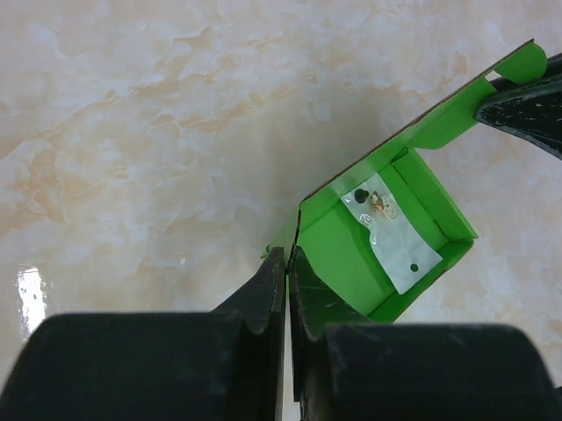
Report the depth value at the spot at (394, 219). Give it in mm.
Answer:
About 253 mm
I'm trying to tell which is farther from the camera, the spot at (513, 184) or the spot at (448, 259).
Answer:
The spot at (513, 184)
From the camera's point of view, which is nearer: the spot at (420, 198) or the spot at (537, 171)?
Answer:
The spot at (420, 198)
Given 100 mm, is the spot at (119, 160) nearer the camera than that? Yes or no?
Answer:
No
From the camera, how far is the spot at (213, 254)? Give it in mm.
Answer:
About 223 mm
Between the spot at (119, 160) and the spot at (213, 254), how far is it? Give it in mm.
Answer:
About 84 mm
For the log: distance between the spot at (420, 198) and the spot at (537, 171)? Give it in mm.
Answer:
About 127 mm
